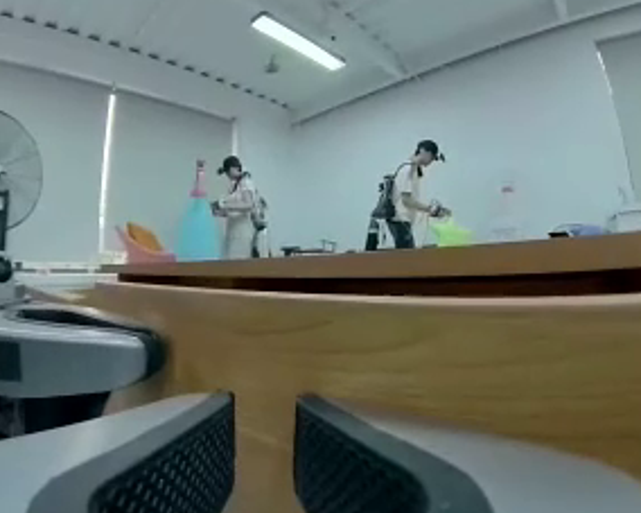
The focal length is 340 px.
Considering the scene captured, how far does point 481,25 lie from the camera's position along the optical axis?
3015 millimetres

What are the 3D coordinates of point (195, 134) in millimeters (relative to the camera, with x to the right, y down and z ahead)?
(-1585, -1559, 3971)

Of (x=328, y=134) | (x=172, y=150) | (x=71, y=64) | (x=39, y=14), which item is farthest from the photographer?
(x=328, y=134)

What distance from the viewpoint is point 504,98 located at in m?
3.15

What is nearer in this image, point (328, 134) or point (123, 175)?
point (123, 175)

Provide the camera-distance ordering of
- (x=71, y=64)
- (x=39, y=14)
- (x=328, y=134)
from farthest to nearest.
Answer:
(x=328, y=134) → (x=71, y=64) → (x=39, y=14)

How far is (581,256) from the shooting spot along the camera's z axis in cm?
11.5

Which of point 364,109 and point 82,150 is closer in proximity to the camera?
point 82,150

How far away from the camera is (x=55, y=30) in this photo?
93.49 inches

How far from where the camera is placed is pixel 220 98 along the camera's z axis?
158.57 inches

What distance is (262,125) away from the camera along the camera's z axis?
4.58 meters

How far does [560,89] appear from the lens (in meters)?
2.79

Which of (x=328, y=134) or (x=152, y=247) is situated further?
(x=328, y=134)

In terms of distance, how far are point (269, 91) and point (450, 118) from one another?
2398 millimetres

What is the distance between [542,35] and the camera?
2.83m

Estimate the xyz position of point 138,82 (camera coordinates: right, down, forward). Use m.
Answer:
(-2.041, -1.984, 3.227)

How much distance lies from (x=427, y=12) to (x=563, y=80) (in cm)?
148.1

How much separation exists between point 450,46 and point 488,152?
4.158 ft

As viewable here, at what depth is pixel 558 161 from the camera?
2.87 metres

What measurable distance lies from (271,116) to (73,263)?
333.9 centimetres

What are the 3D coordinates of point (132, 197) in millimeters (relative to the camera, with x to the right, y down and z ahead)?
(-2115, -645, 3422)

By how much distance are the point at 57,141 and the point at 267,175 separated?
2.71 metres

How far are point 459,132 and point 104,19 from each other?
3.85 metres
